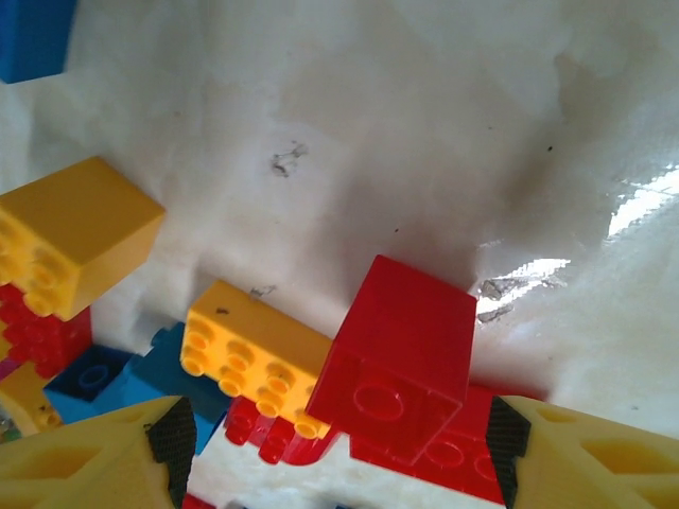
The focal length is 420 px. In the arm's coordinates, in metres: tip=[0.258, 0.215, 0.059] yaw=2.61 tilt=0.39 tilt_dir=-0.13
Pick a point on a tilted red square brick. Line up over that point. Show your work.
Tilted red square brick: at (408, 355)
Spot straight below the gripper: (355, 386)
Gap right in the picture ≈ 0.011 m
Gap up in the picture ≈ 0.009 m
Picture right, in the arm's axes = (cos(yaw), sin(yaw)) = (cos(2.61), sin(2.61)) = (-0.862, 0.507)
Picture up, in the arm's axes = (-sin(yaw), cos(yaw)) = (-0.507, -0.862)
Move = gap right × picture right + gap up × picture up = 0.011 × (-0.862, 0.507) + 0.009 × (-0.507, -0.862) = (-0.014, -0.002) m
New position = tip + move = (0.258, 0.215) + (-0.014, -0.002) = (0.244, 0.213) m
Length of the move = √((-0.014)² + (-0.002)²) = 0.014 m
Lined up to begin with (within 0.02 m)? 0.014 < 0.02, so yes
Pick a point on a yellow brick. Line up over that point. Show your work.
Yellow brick: at (255, 355)
Spot straight below the gripper: (355, 386)
Gap right in the picture ≈ -0.043 m
Gap up in the picture ≈ -0.028 m (as if seen from straight overhead; perspective puts the point's pixel above the landing spot)
Picture right, in the arm's axes = (cos(yaw), sin(yaw)) = (cos(2.61), sin(2.61)) = (-0.862, 0.507)
Picture up, in the arm's axes = (-sin(yaw), cos(yaw)) = (-0.507, -0.862)
Move = gap right × picture right + gap up × picture up = -0.043 × (-0.862, 0.507) + (-0.028) × (-0.507, -0.862) = (0.051, 0.002) m
New position = tip + move = (0.258, 0.215) + (0.051, 0.002) = (0.309, 0.217) m
Length of the move = √(0.051² + 0.002²) = 0.051 m
Lined up to begin with (within 0.02 m)? 0.051 ≥ 0.02, so no
